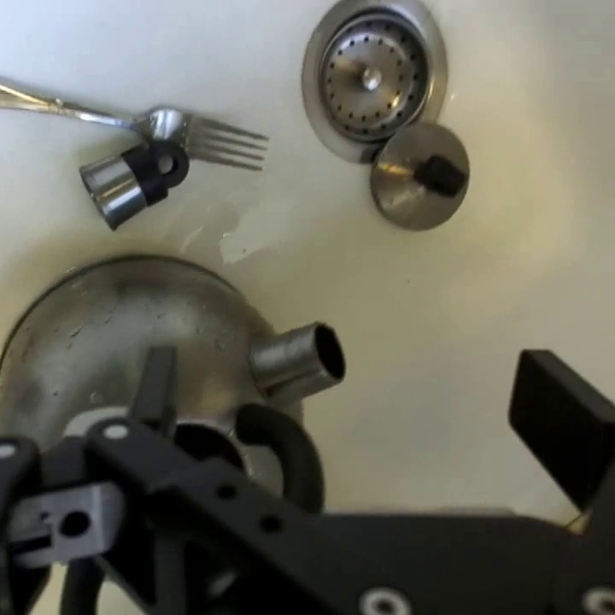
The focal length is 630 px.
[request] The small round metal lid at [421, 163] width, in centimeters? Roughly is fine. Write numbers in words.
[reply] Seven centimetres
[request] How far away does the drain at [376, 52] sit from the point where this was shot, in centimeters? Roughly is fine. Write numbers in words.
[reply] Forty-two centimetres
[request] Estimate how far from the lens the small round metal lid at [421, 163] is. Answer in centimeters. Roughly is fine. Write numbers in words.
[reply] Forty-four centimetres
